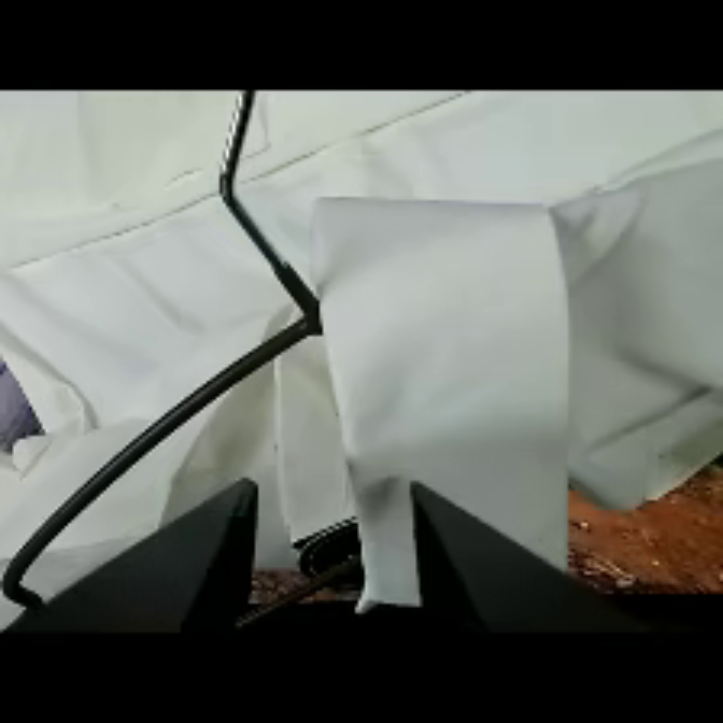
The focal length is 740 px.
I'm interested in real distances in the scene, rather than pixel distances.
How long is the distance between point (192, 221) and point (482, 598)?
1.224 ft

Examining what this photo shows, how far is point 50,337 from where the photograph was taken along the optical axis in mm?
507

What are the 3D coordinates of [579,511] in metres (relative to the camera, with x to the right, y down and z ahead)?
(0.131, 0.054, 0.365)

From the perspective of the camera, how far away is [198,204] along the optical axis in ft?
1.493

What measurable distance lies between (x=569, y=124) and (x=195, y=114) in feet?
0.724

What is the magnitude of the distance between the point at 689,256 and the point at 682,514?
118 millimetres

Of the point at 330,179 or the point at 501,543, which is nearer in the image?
the point at 501,543

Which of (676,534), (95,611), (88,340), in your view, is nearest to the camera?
(95,611)

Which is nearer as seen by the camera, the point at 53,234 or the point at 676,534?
the point at 676,534

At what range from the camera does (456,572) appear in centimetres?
14.4

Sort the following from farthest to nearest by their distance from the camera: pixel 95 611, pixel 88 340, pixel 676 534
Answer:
pixel 88 340
pixel 676 534
pixel 95 611

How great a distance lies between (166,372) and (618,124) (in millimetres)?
286

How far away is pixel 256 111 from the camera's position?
43.4cm

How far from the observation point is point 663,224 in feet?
1.064

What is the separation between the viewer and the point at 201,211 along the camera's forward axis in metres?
0.454

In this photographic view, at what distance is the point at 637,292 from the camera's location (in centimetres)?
31.7

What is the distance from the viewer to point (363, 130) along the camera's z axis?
40.5 cm

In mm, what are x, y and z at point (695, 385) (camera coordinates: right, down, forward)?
(162, -7, 314)

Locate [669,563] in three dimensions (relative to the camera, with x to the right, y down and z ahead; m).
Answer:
(0.166, 0.076, 0.347)

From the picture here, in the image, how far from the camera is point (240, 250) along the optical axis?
1.451 feet

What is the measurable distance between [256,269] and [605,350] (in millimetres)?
207

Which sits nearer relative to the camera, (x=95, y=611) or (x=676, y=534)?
(x=95, y=611)

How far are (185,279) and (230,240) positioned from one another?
0.039 metres
